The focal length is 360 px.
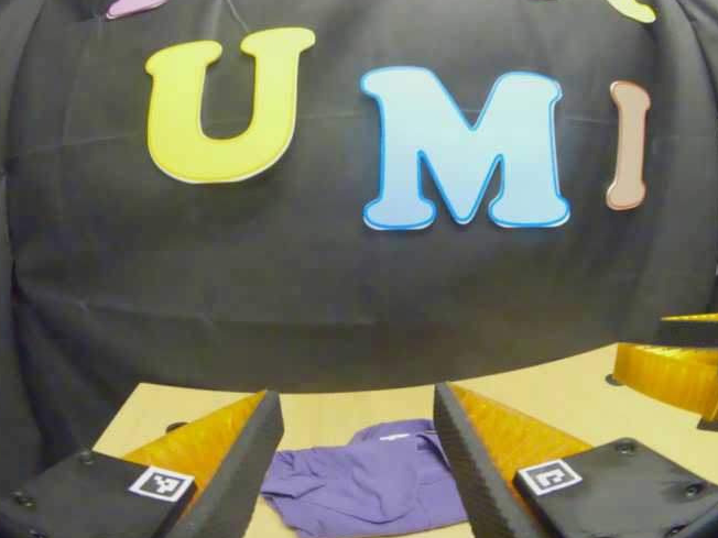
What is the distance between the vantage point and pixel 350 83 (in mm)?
495

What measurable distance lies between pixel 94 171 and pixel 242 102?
1.103 ft

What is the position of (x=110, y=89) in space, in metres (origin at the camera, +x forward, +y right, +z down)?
(0.474, -0.490, -0.384)

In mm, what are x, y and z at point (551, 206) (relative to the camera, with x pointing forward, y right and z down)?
(607, 378, -130)

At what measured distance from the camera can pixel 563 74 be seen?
533mm

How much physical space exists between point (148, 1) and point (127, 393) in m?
1.010

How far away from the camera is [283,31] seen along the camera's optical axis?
453 millimetres

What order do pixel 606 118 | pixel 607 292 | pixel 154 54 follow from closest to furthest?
1. pixel 154 54
2. pixel 606 118
3. pixel 607 292

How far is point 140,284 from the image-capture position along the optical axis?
0.578 m

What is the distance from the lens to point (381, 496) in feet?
1.283

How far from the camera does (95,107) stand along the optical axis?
48.0 cm

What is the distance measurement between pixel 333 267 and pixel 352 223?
0.295 feet

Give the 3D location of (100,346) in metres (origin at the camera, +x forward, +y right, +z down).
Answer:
(0.619, -0.573, 0.215)

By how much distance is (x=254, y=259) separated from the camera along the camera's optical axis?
1.871ft

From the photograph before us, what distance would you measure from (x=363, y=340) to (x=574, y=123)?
2.133 ft

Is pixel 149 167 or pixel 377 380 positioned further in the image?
pixel 377 380

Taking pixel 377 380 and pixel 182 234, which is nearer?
pixel 182 234

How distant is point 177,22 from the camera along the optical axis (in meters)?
0.447

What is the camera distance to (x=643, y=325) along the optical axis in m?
0.728

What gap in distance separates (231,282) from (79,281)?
0.365m

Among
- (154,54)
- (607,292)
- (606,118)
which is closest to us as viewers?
(154,54)

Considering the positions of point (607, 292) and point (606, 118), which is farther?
point (607, 292)

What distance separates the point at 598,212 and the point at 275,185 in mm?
674
